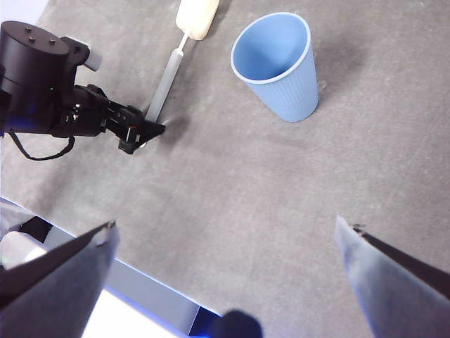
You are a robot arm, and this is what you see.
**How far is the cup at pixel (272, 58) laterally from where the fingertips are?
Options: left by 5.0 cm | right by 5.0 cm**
right by 5.0 cm

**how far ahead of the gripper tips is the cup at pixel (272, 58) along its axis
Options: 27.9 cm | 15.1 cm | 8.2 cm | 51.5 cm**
27.9 cm

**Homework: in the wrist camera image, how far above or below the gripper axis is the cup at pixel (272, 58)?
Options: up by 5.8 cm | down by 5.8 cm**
up by 5.8 cm

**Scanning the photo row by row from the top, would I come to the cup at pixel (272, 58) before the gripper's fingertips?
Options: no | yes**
yes

